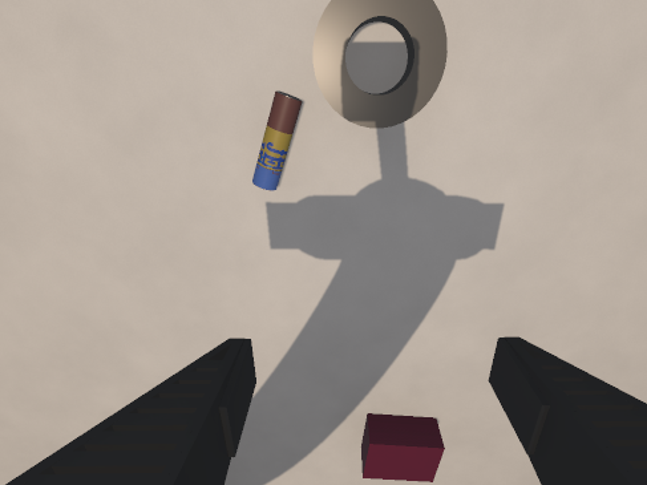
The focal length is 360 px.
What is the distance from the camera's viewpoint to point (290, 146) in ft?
0.675

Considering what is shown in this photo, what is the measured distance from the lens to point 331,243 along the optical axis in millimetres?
229

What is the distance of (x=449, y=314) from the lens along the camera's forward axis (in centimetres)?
24.7

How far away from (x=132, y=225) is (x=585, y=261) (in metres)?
0.293

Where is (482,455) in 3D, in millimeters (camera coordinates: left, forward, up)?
(-147, 310, -195)

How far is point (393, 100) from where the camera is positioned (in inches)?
6.89

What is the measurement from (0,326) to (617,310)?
1.453 ft

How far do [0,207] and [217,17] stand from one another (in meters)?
0.176

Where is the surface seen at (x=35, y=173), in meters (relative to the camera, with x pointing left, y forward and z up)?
(0.167, 0.220, 0.040)

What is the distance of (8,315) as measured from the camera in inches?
10.44

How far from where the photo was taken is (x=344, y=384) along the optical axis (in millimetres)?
280

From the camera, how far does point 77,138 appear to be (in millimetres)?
210

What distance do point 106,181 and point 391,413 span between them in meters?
0.268

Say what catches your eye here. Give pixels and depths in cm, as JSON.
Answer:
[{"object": "battery", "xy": [277, 140], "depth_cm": 19.1}, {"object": "block", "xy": [401, 448], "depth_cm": 26.8}]

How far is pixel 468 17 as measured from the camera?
0.575ft
